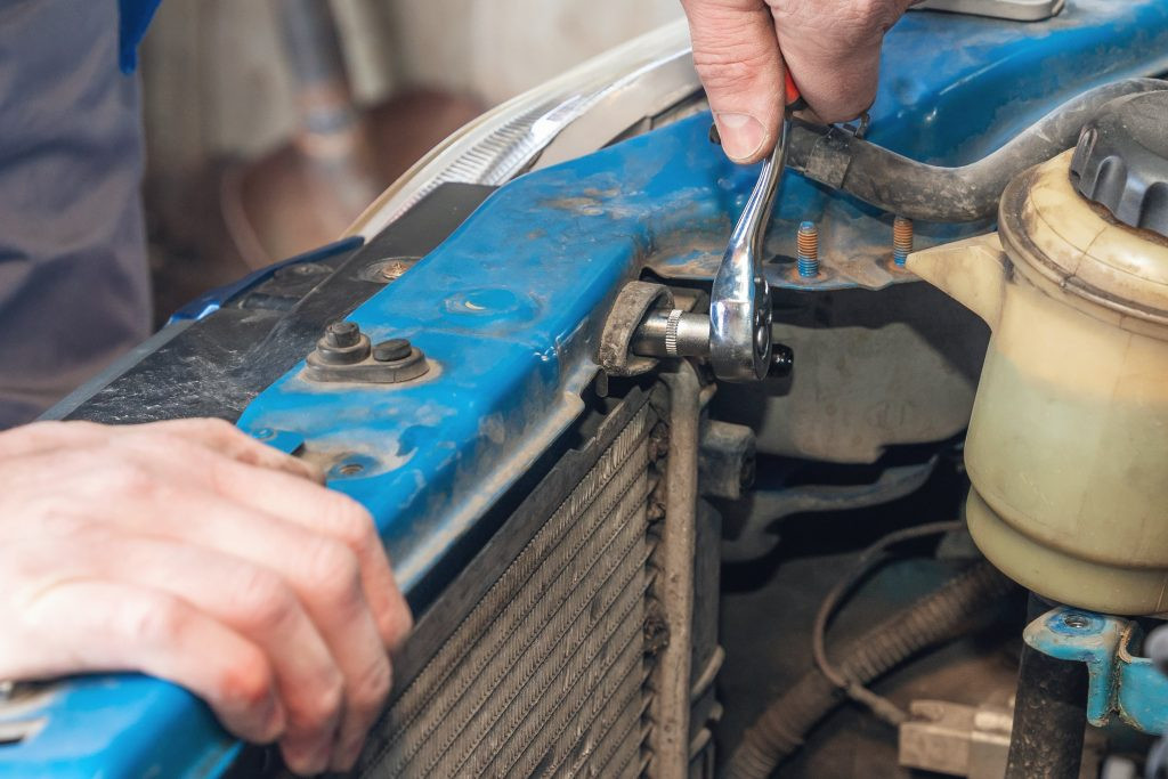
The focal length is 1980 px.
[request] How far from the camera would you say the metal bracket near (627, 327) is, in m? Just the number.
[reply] 0.67
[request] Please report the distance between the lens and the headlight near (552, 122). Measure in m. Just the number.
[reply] 0.83
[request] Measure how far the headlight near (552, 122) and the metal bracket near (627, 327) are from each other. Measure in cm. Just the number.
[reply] 19
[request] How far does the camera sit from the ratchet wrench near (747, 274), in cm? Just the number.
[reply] 67
